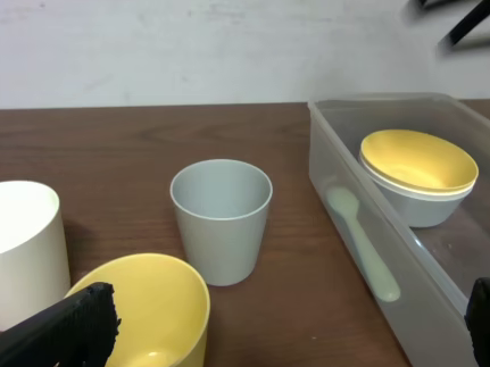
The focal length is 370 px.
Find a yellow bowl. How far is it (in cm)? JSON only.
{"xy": [414, 158], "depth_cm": 41.9}
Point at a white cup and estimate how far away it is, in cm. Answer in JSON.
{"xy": [17, 266], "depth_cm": 22.5}
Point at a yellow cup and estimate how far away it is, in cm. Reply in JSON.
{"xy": [162, 300], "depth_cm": 23.2}
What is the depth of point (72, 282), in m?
0.298
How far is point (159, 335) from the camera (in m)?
0.247
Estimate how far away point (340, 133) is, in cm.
43.5
